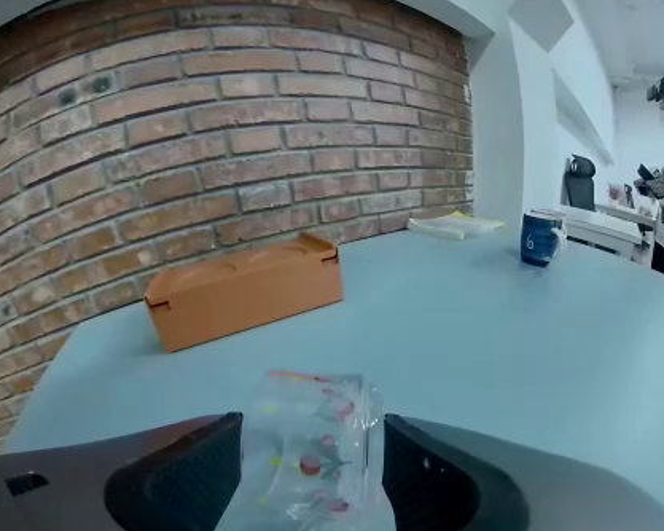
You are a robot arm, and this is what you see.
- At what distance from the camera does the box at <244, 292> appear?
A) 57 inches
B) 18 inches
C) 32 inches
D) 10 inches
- D
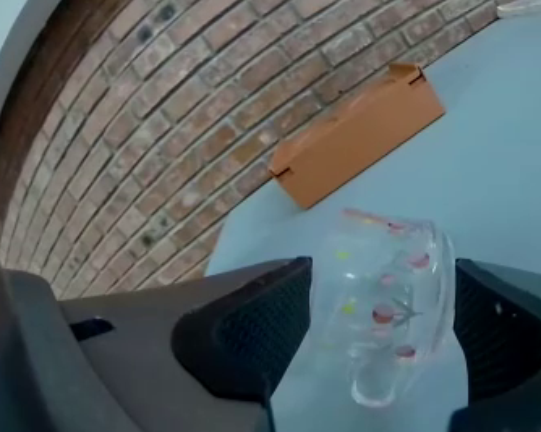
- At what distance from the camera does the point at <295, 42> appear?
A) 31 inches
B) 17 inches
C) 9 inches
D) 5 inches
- B
